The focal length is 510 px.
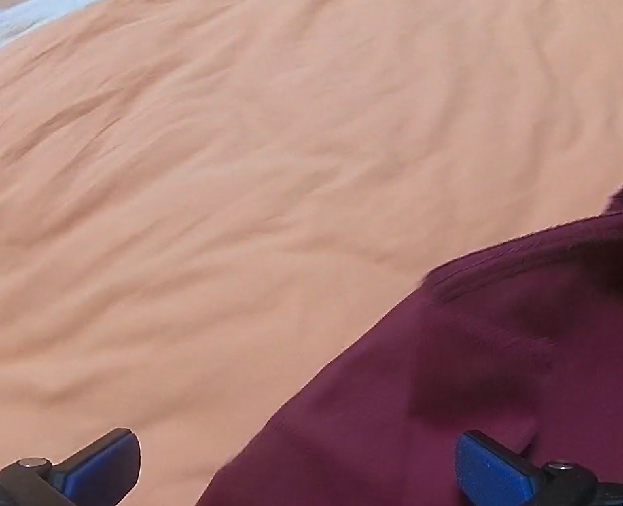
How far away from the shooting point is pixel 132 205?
312mm

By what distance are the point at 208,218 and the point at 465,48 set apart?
239 mm

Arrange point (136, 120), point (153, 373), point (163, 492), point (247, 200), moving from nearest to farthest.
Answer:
point (163, 492) → point (153, 373) → point (247, 200) → point (136, 120)

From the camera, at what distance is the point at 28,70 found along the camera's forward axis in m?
0.367

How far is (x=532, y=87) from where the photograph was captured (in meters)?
0.340

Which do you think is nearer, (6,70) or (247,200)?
(247,200)

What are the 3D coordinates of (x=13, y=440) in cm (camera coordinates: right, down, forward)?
(-17.1, 10.2, 24.2)

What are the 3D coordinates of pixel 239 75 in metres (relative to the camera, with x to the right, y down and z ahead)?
(-0.053, -0.135, 0.369)

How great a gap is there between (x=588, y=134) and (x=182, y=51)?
314 mm

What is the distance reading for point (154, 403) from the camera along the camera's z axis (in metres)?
0.245

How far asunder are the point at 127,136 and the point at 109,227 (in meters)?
0.075

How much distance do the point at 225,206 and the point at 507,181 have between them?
17.1cm

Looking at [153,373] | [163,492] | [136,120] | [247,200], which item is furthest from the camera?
[136,120]

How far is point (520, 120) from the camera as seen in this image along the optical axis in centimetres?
32.4

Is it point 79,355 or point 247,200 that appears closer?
point 79,355

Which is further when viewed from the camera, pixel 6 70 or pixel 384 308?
pixel 6 70

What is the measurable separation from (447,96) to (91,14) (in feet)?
1.062

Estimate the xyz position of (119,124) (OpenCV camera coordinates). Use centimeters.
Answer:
(-13.8, -9.6, 34.7)

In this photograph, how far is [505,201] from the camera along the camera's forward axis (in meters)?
0.290

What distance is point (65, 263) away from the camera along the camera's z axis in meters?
0.297

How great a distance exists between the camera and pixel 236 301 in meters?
0.268

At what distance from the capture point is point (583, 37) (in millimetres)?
369

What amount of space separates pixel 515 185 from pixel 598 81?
0.147m
